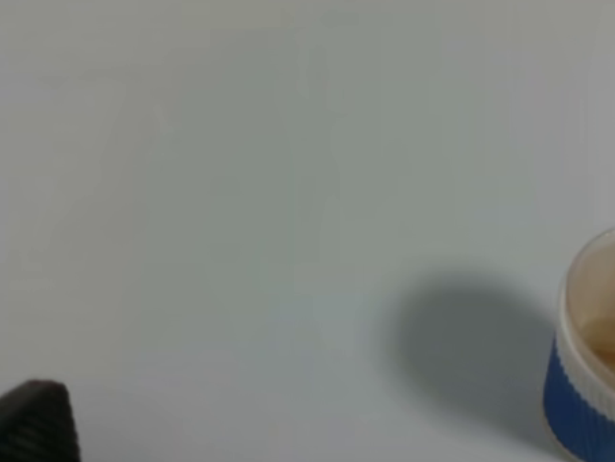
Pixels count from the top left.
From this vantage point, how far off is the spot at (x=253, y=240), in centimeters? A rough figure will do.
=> I'd say 47 centimeters.
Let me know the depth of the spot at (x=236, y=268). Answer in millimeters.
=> Its depth is about 457 millimeters.
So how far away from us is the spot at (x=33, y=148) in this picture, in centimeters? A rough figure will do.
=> Looks like 51 centimeters.
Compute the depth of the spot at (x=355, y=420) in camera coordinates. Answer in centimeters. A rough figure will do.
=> 40 centimeters from the camera.
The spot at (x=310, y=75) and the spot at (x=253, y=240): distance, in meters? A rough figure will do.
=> I'd say 0.13 meters.
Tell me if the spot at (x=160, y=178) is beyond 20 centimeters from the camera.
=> yes
